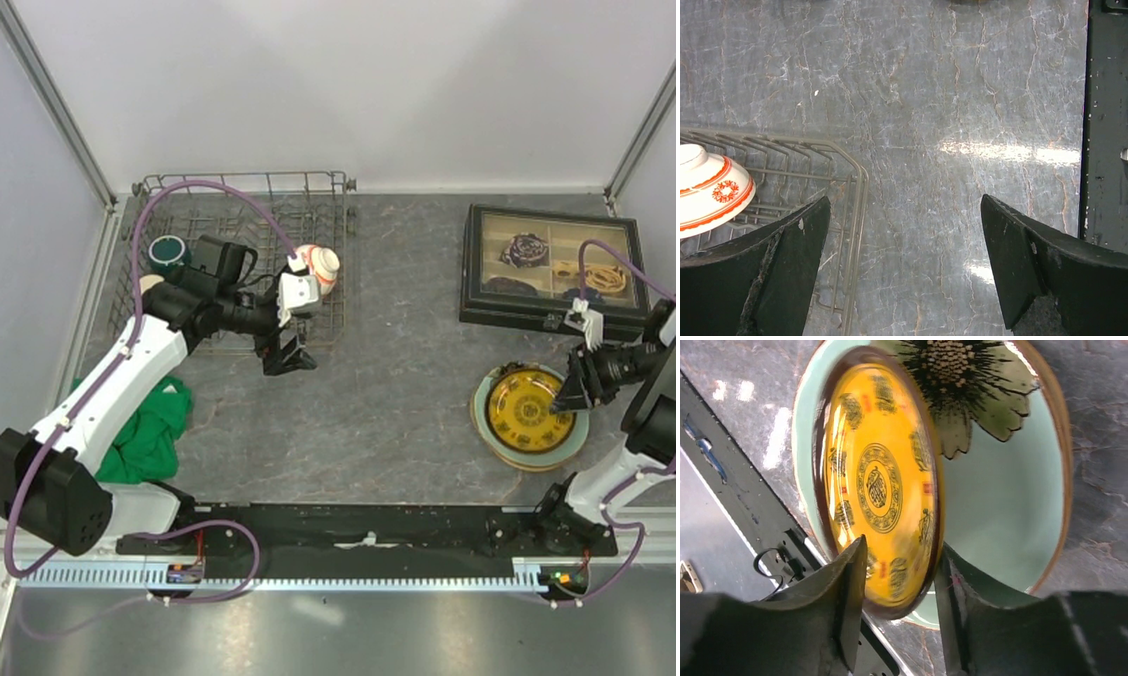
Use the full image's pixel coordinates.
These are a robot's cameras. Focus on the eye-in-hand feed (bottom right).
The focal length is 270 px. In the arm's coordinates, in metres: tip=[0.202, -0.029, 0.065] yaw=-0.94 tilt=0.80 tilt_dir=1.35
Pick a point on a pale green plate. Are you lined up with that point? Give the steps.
Pale green plate: at (995, 501)
Where the gripper would land if it went straight down: (906, 542)
Gap right in the picture ≈ 0.041 m
Gap up in the picture ≈ 0.024 m
Picture right, in the arm's axes = (cos(yaw), sin(yaw)) = (cos(-0.94), sin(-0.94)) = (0.590, -0.808)
Picture up, in the arm's axes = (-sin(yaw), cos(yaw)) = (0.808, 0.590)
Move = gap right × picture right + gap up × picture up = 0.041 × (0.590, -0.808) + 0.024 × (0.808, 0.590) = (0.044, -0.019) m
New position = tip + move = (0.202, -0.029) + (0.044, -0.019) = (0.246, -0.048) m
Length of the move = √(0.044² + (-0.019)²) = 0.048 m
Lined up (within 0.02 m)? 0.048 ≥ 0.02, so no
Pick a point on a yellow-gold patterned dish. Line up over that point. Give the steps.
Yellow-gold patterned dish: at (879, 480)
Where the gripper would land if it went straight down: (906, 542)
Gap right in the picture ≈ -0.027 m
Gap up in the picture ≈ 0.031 m
Picture right, in the arm's axes = (cos(yaw), sin(yaw)) = (cos(-0.94), sin(-0.94)) = (0.590, -0.808)
Picture up, in the arm's axes = (-sin(yaw), cos(yaw)) = (0.808, 0.590)
Move = gap right × picture right + gap up × picture up = -0.027 × (0.590, -0.808) + 0.031 × (0.808, 0.590) = (0.009, 0.040) m
New position = tip + move = (0.202, -0.029) + (0.009, 0.040) = (0.211, 0.011) m
Length of the move = √(0.009² + 0.040²) = 0.041 m
Lined up before the move (within 0.02 m)? 0.041 ≥ 0.02, so no
